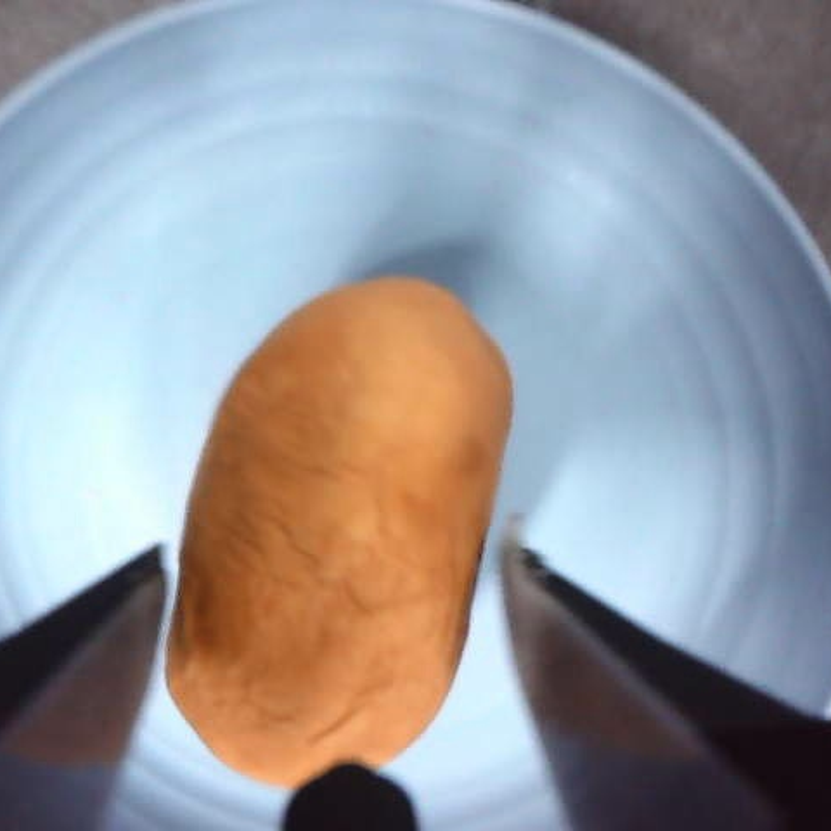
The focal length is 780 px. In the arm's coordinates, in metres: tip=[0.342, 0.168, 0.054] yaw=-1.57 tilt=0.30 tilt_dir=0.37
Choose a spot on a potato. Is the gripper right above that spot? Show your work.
Potato: pixel (341, 539)
Going straight down, the gripper lands at: (336, 563)
Offset right in the picture: about 0.002 m
Offset up in the picture: about 0.009 m
Picture right, in the arm's axes = (cos(yaw), sin(yaw)) = (cos(-1.57), sin(-1.57)) = (0.001, -1.000)
Picture up, in the arm's axes = (-sin(yaw), cos(yaw)) = (1.000, 0.001)
Move = offset right * picture right + offset up * picture up = 0.002 * (0.001, -1.000) + 0.009 * (1.000, 0.001) = (0.009, -0.002) m
Target = tip + move = (0.342, 0.168) + (0.009, -0.002) = (0.351, 0.166) m
Distance to move = sqrt(0.009^2 + (-0.002)^2) = 0.009 m
Lined up (within 0.02 m)? 0.009 < 0.02, so yes
